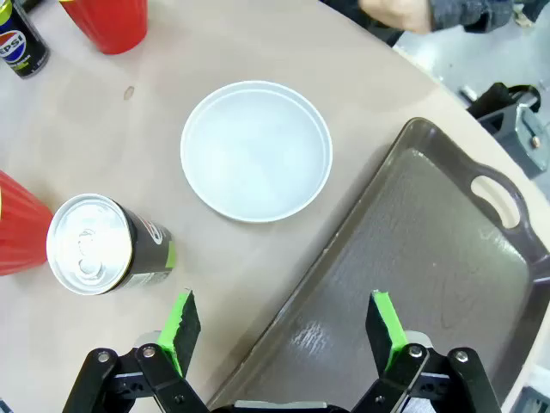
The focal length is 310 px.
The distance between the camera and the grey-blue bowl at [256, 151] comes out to 27.6 cm.
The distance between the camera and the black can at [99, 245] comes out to 13.7 cm.
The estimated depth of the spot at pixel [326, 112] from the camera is 29.3 cm.
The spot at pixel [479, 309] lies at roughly 27.2 cm from the camera.
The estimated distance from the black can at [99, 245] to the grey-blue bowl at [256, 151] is 17.1 cm.
